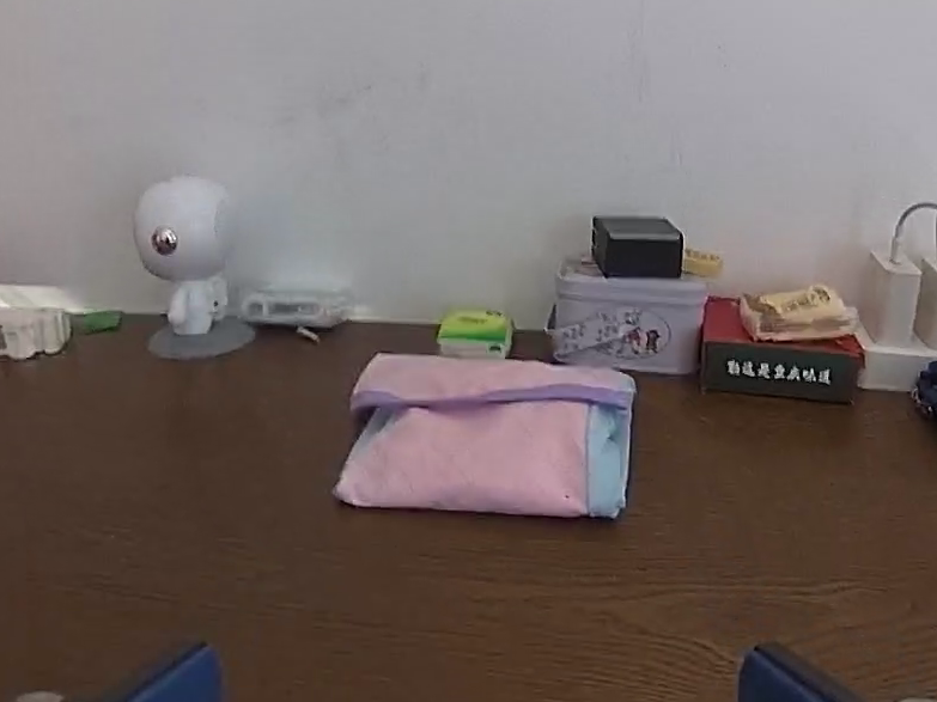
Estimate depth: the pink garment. 458 millimetres
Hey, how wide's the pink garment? 143 millimetres
